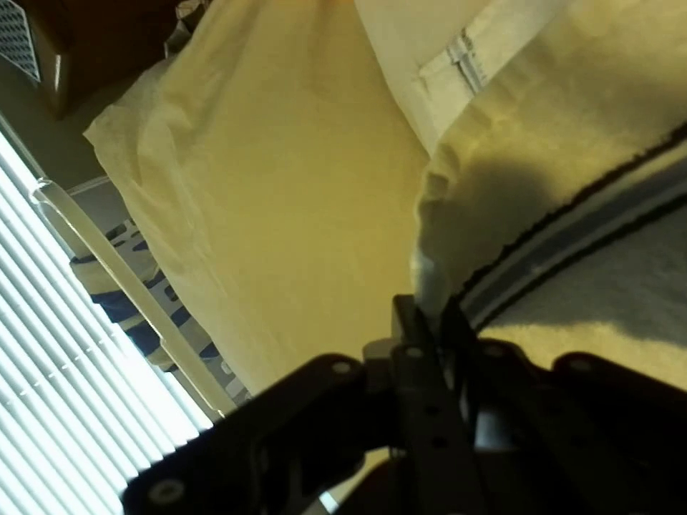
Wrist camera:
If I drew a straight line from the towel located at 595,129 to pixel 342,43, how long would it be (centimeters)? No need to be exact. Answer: ~22 centimeters
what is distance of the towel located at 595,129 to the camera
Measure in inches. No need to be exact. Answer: ~6 inches
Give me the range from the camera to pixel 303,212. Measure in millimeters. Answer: ~377 millimeters
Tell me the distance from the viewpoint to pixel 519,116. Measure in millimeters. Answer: ~154 millimeters
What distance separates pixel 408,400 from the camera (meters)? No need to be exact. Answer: ~0.10 meters
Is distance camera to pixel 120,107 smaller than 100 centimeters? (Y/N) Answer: Y
